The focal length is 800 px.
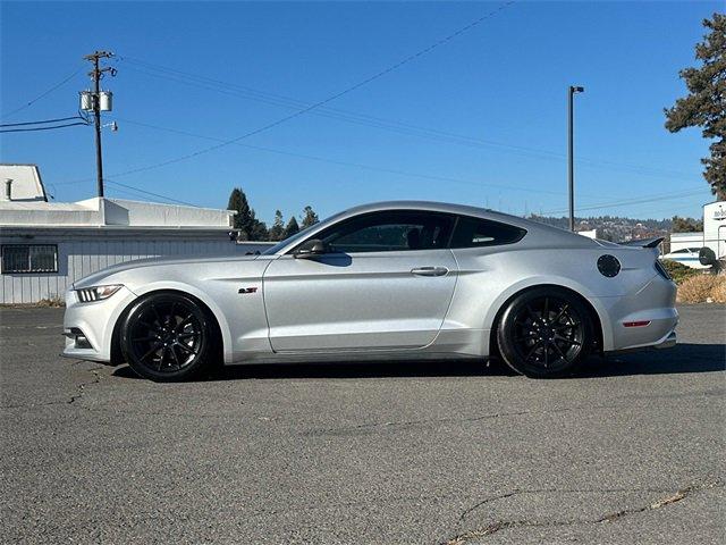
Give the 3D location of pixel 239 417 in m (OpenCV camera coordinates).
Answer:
(-0.79, 0.92, 5.08)

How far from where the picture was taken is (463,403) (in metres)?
5.45

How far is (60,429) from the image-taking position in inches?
190

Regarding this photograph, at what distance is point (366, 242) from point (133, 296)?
188 centimetres

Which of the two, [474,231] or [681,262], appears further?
[681,262]

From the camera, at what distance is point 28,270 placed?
26.5 m

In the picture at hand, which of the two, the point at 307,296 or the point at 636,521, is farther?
the point at 307,296

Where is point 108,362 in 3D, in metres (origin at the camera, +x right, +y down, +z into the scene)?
(-2.00, 0.71, 6.24)

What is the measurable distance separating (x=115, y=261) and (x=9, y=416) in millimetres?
23351

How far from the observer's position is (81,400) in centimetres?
566

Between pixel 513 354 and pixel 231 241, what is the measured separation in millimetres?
25009

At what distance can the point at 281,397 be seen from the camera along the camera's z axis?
5.66 meters

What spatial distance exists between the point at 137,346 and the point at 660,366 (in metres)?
4.48

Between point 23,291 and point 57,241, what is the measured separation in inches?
77.7

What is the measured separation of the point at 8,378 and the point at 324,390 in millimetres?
2742

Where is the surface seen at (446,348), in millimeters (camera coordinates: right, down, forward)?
(652, 590, 6219)

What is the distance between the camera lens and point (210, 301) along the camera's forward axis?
20.1 feet

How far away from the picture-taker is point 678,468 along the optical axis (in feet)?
13.2

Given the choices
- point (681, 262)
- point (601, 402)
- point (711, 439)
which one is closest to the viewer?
point (711, 439)

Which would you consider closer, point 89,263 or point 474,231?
point 474,231

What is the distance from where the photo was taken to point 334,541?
315 cm

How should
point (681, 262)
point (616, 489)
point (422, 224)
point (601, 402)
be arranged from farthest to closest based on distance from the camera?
point (681, 262)
point (422, 224)
point (601, 402)
point (616, 489)

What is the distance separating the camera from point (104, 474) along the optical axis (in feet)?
13.0
